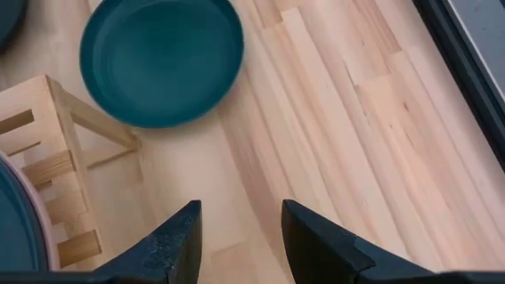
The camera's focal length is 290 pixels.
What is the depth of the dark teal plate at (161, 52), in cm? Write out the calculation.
Physical span ≈ 19.7 cm
Edges: (80, 63), (240, 63)
Apparent span = 240 − 80 = 160 px
Depth = focal length × physical span / apparent span = 290 × 19.7 / 160 = 35.7 cm
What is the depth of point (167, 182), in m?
0.348
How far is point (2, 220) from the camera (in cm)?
15.2
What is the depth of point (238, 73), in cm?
32.9
